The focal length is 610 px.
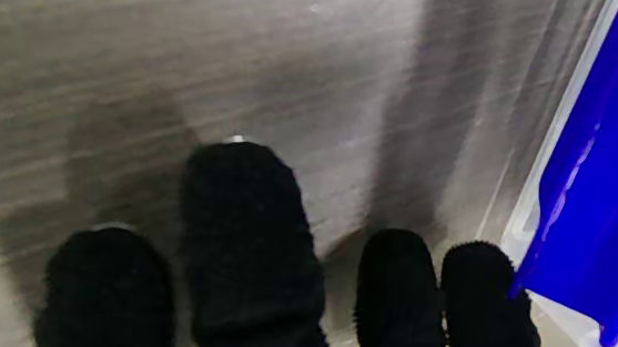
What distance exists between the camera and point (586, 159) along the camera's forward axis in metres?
0.115

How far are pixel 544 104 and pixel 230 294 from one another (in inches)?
4.08

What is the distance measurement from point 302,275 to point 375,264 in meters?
0.041

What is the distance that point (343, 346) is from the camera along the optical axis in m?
0.153

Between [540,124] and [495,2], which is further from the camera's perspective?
[540,124]

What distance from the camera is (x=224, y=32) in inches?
3.76

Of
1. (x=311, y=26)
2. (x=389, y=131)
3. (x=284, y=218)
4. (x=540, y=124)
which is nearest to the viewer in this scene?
(x=284, y=218)

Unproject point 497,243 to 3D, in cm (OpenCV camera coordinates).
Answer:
(5.5, 2.0, 17.0)

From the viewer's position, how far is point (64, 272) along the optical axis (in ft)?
0.288

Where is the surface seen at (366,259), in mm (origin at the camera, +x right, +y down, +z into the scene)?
(12, 18, 124)

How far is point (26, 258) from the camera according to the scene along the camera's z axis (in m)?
0.096

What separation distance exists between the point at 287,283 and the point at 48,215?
0.129 feet

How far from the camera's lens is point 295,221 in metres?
0.083

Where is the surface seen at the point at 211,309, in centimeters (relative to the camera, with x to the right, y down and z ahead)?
(-1.2, 1.8, 7.9)

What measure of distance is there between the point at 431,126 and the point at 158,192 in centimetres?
5.9

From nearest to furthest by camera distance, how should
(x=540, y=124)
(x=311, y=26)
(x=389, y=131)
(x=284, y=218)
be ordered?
(x=284, y=218) → (x=311, y=26) → (x=389, y=131) → (x=540, y=124)

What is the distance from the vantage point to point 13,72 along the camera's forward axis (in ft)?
0.274

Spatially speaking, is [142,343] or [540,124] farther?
[540,124]

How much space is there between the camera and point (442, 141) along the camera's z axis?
0.134 metres

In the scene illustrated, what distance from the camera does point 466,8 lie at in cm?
11.8

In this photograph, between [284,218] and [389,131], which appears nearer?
[284,218]

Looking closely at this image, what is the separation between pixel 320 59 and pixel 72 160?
4.2 cm
